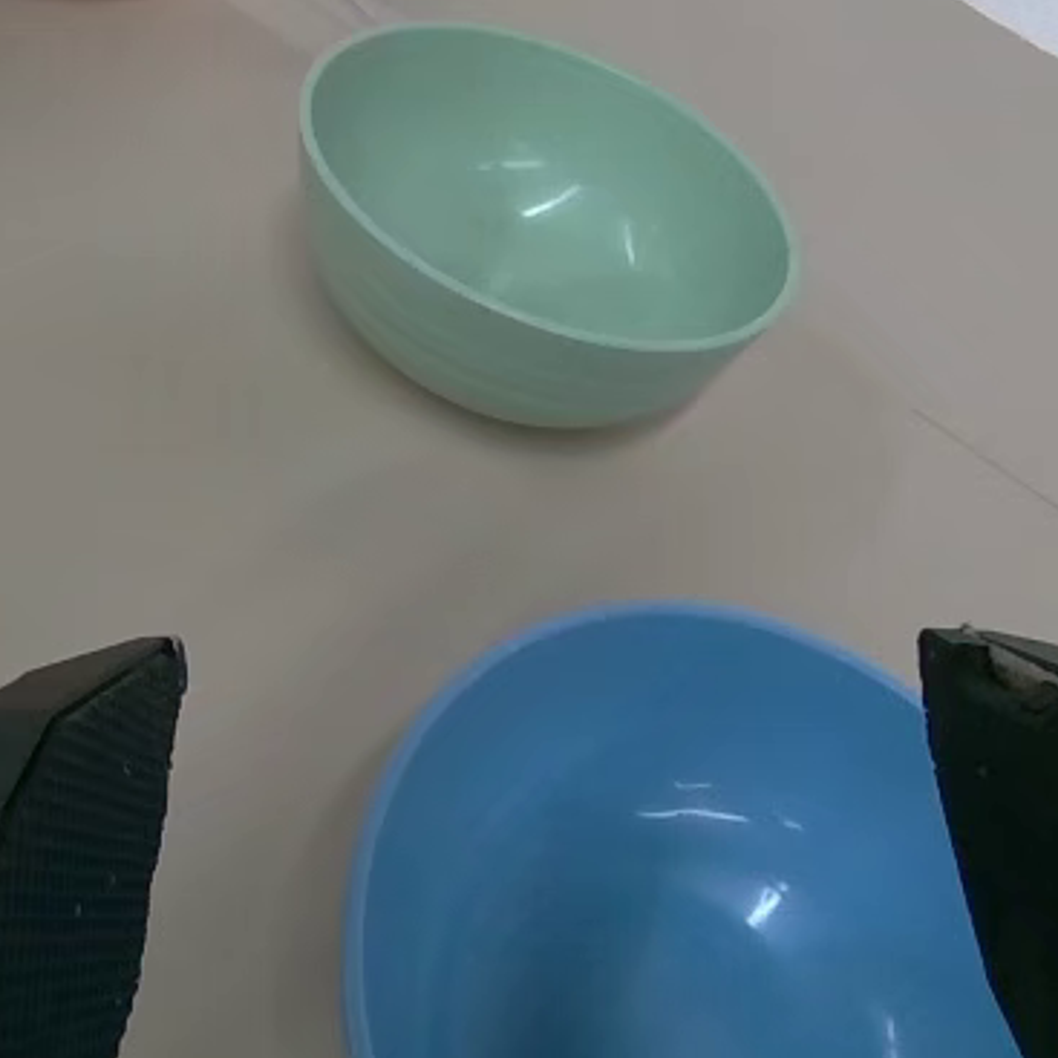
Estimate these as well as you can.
**Question:** Which has more distance from the camera: the green bowl seen at 540,237 or the blue bowl seen at 670,996?
**Answer:** the green bowl

**Question:** How wide does the green bowl seen at 540,237 measure?
**Answer:** 4.6 inches

